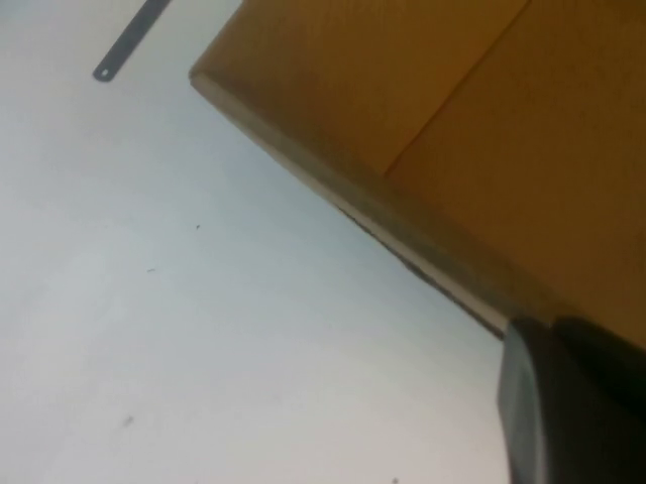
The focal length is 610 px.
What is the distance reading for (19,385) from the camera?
1.604 feet

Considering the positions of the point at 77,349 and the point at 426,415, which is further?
the point at 77,349

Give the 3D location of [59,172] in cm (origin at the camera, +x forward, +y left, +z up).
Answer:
(57.4, 23.9, 7.1)

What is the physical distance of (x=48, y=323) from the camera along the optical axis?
0.505 m

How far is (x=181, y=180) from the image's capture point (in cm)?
52.6

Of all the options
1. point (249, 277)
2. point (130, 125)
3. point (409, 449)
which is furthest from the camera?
point (130, 125)

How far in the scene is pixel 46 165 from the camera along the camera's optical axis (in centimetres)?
58.4

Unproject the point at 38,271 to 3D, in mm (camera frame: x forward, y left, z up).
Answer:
(532, 239, -20)

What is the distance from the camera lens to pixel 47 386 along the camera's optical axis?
1.575ft

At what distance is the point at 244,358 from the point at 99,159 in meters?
0.254

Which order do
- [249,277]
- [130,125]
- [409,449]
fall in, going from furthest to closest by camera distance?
[130,125] → [249,277] → [409,449]

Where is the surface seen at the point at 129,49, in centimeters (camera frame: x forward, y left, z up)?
(61.9, 18.6, 20.1)

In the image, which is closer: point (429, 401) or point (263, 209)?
point (429, 401)

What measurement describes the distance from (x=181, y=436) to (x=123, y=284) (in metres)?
0.138

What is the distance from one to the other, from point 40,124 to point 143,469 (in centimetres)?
36.7

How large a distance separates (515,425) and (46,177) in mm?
558

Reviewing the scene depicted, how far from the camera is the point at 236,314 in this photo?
454 mm

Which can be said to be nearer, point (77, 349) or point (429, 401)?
point (429, 401)

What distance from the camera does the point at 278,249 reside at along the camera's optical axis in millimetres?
466

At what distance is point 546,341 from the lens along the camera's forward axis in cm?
10.2

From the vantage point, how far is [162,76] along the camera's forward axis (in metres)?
0.588

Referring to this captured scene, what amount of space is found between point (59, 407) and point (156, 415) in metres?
0.086

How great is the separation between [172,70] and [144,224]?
166 mm
